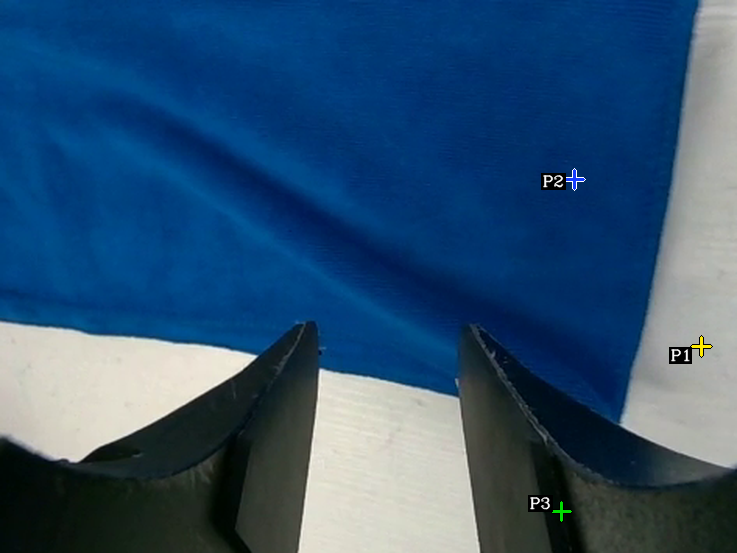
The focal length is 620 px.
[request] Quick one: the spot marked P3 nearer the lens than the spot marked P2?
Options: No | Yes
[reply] Yes
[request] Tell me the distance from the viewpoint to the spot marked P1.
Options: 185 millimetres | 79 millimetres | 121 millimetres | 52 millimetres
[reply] 185 millimetres
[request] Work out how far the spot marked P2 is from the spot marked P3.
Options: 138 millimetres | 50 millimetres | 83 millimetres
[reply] 138 millimetres
